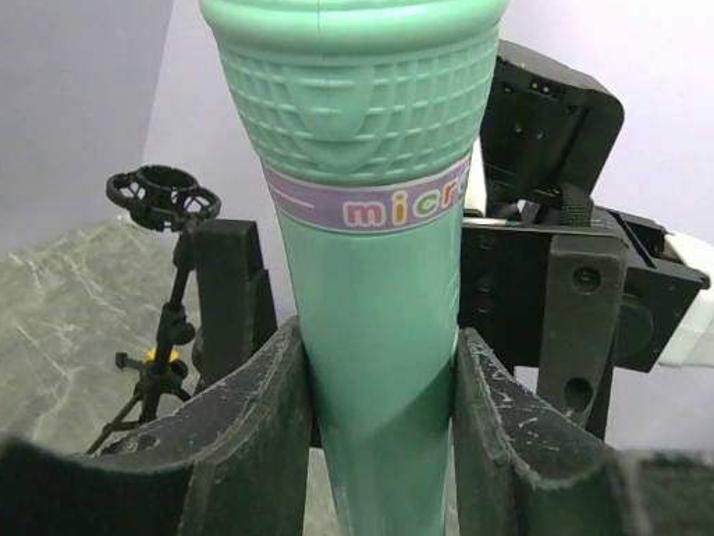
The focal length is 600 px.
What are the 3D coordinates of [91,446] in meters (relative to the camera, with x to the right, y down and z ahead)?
(-0.249, 0.168, 0.592)

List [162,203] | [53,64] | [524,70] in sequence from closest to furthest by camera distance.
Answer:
[524,70] → [162,203] → [53,64]

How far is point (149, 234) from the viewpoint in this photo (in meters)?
0.901

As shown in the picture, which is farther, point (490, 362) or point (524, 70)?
point (524, 70)

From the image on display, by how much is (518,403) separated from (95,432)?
602 millimetres

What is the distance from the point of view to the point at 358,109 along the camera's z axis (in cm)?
8.6

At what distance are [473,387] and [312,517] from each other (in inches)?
21.90

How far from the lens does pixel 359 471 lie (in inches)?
5.66

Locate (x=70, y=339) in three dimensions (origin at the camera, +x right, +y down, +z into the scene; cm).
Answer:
(-31.4, 7.8, 69.3)

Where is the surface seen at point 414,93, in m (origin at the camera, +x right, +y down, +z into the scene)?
(0.008, -0.025, 0.086)

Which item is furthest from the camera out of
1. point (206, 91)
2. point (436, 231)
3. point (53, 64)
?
point (206, 91)

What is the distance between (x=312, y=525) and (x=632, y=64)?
1.842 ft

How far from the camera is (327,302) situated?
0.115 meters

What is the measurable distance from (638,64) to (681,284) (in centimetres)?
41.8

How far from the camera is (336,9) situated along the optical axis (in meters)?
0.078

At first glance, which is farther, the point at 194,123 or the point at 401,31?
the point at 194,123

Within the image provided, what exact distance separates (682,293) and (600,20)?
43.4 centimetres

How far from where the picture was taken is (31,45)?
2.157ft

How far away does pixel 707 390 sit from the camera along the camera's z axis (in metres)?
0.663

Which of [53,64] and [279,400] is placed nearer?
[279,400]

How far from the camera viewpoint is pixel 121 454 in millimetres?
74

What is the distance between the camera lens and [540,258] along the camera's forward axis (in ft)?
0.597

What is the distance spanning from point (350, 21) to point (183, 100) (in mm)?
815
